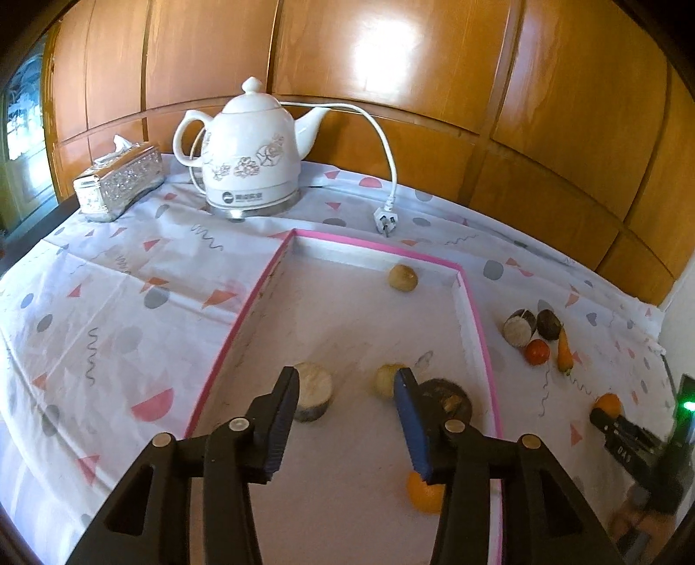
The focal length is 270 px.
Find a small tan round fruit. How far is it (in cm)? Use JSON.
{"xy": [402, 277], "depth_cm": 25.4}
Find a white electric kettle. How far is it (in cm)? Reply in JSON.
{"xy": [254, 147], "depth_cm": 27.8}
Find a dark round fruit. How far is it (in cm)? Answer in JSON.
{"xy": [548, 324], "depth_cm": 25.9}
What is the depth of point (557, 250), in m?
0.406
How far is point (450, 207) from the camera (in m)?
0.408
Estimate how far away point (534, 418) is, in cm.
18.4
